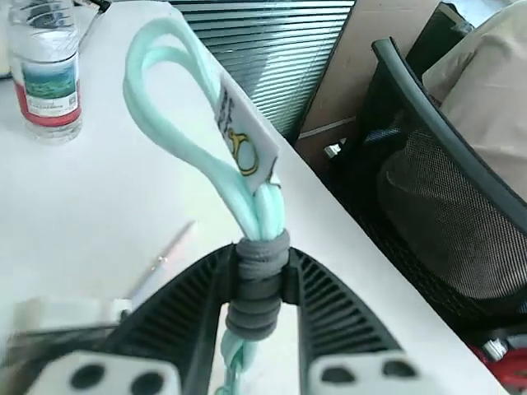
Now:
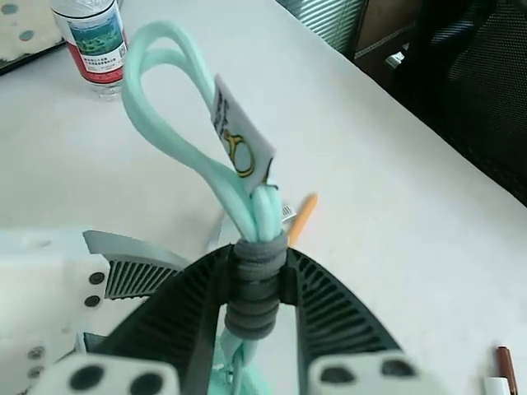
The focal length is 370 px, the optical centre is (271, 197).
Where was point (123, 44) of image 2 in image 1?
[75, 94]
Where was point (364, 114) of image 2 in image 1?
[301, 198]
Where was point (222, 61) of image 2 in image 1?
[174, 125]
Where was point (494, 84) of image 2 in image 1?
[414, 190]
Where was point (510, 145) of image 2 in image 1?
[424, 245]
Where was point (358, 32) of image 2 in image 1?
[304, 116]
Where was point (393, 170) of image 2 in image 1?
[320, 255]
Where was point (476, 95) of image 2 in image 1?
[398, 196]
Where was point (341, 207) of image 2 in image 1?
hidden
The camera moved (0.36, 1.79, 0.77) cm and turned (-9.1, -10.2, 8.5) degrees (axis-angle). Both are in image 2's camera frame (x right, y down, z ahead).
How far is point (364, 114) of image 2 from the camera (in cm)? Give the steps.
Same point in image 1: (301, 198)
Lens distortion: small
Corrected for the turn = (301, 198) rotated by (9.1, 10.2, -8.5) degrees = (365, 128)
Parallax in y = 128 − 114 = 14 px
Pixels from centre = 128 − 197 = -69 px
Depth = (focal length × move down − pixels from centre × move ahead) ÷ parallax = (370 × 1.79 − (-69) × 0.77) ÷ 14 = (662.3 − (-53.13)) ÷ 14 = 715.43 ÷ 14 = 51.1 cm
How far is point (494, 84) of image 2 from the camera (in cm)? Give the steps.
Same point in image 1: (414, 190)
Lens distortion: small
Corrected for the turn = (414, 190) rotated by (9.1, 10.2, -8.5) degrees = (493, 98)
Parallax in y = 98 − 84 = 14 px
Pixels from centre = 98 − 197 = -99 px
Depth = (focal length × move down − pixels from centre × move ahead) ÷ parallax = (370 × 1.79 − (-99) × 0.77) ÷ 14 = (662.3 − (-76.23)) ÷ 14 = 738.53 ÷ 14 = 52.8 cm
